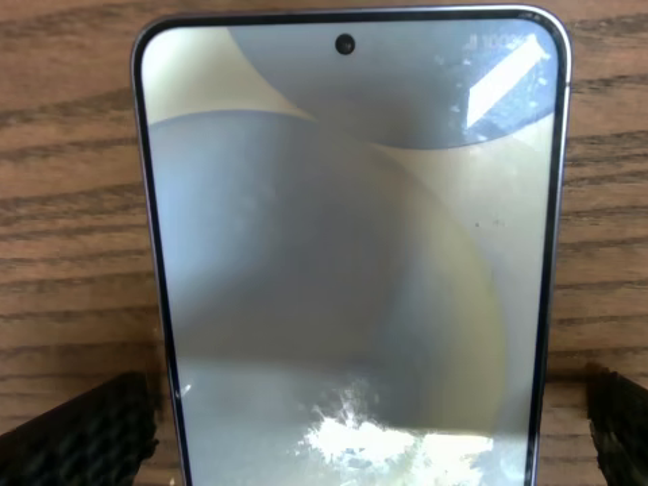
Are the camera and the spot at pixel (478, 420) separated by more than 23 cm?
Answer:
no
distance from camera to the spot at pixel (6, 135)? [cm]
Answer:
9.3 cm
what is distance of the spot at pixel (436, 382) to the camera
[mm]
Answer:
94 mm
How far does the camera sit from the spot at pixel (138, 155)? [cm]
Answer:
9.0 cm
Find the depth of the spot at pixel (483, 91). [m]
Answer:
0.076 m
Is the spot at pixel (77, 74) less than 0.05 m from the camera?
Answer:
no
